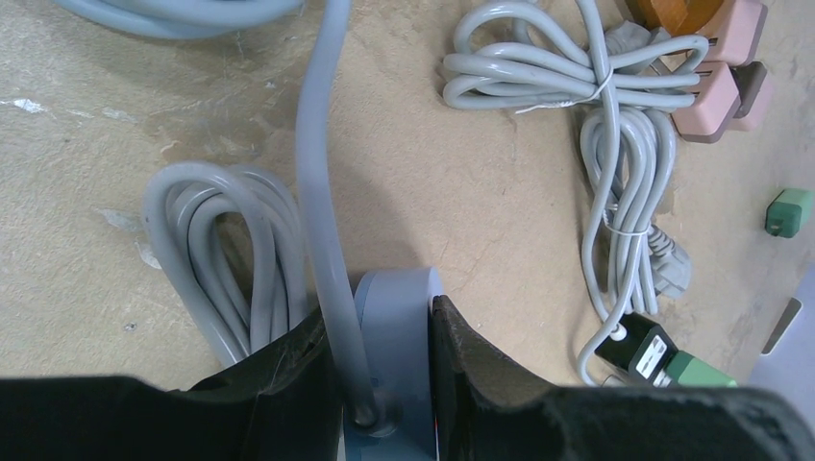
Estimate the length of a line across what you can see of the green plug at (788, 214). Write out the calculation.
Physical size ≈ 5.8 cm
Opposite edges: (785, 237), (793, 188)
Size in the image = √((793 - 785)² + (237 - 188)²) = 50 px
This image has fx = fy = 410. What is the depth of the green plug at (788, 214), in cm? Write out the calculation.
Distance = focal length × physical size / size in the image = 410 × 5.8 / 50 = 47.6 cm
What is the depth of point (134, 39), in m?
0.132
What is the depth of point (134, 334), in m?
0.157
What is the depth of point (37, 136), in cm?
12.6
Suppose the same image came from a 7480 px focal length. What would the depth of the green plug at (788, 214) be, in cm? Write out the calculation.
Distance = focal length × physical size / size in the image = 7480 × 5.8 / 50 = 867.7 cm
